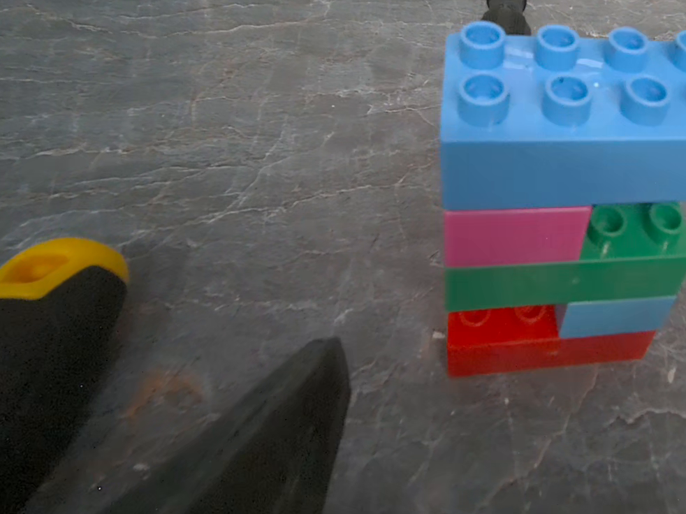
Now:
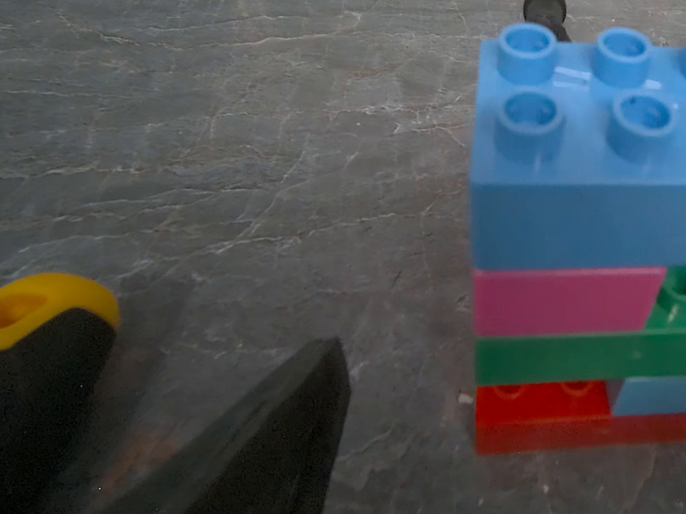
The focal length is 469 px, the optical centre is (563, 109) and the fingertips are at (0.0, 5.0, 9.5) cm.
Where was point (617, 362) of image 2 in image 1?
[561, 287]
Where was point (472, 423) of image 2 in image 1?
[444, 353]
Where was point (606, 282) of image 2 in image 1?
[547, 218]
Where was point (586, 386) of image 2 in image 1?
[538, 313]
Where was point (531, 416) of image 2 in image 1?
[493, 340]
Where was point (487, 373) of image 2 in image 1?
[456, 298]
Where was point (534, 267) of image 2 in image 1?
[491, 207]
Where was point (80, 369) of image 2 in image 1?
[102, 315]
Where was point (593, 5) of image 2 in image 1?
out of view
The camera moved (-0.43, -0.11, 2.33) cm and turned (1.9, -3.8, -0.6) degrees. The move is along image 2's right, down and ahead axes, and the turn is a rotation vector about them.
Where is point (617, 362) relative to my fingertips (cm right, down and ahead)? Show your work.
Same point in image 1: (561, 287)
Lens distortion: small
Without the rotation = (561, 287) rotated by (-1.9, 3.8, 0.6) degrees = (590, 306)
Disparity in y = 306 - 362 = -56 px
Pixels from centre = 306 - 109 = 197 px
Depth = (focal length * move down - pixels from centre * move ahead) / disparity = (469 * (-0.11) - 197 * 2.33) / (-56) = (-51.59 - 459.01) / (-56) = -510.6 / (-56) = 9.1 cm
Right of the camera: about 1.1 cm
Down from the camera: about 4.6 cm
Offset = (right, down, depth) - fingertips = (1.1, 4.6, 9.1) - (0.0, 5.0, 9.5) = (1.1, -0.4, -0.4) cm
Between the fingers? yes
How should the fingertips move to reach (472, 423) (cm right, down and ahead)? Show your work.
Same point in image 1: (444, 353)
Lens distortion: small
Without the rotation = (444, 353) rotated by (-1.9, 3.8, 0.6) degrees = (472, 368)
Disparity in y = 368 - 423 = -55 px
Pixels from centre = 368 - 109 = 259 px
Depth = (focal length * move down - pixels from centre * move ahead) / disparity = (469 * (-0.11) - 259 * 2.33) / (-55) = (-51.59 - 603.47) / (-55) = -655.06 / (-55) = 11.9 cm
Right of the camera: about -2.3 cm
Down from the camera: about 7.5 cm
Offset = (right, down, depth) - fingertips = (-2.3, 7.5, 11.9) - (0.0, 5.0, 9.5) = (-2.3, 2.5, 2.4) cm
Between the fingers? no
